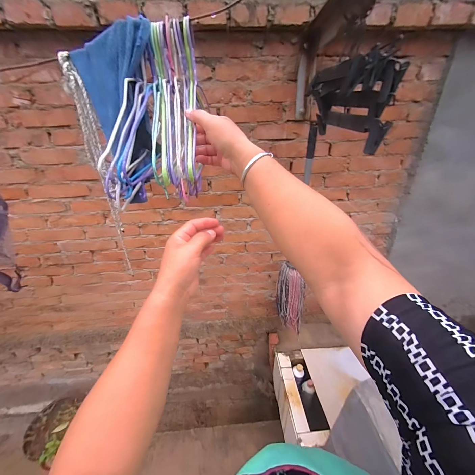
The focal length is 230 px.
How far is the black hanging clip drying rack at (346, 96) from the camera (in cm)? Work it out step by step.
Opposite edges: (406, 60), (366, 155)
Real size ≈ 22.1 cm
Apparent size = √((406 - 366)² + (155 - 60)²) = 103 px
Distance = focal length × real size / apparent size = 230 × 22.1 / 103 = 49.3 cm
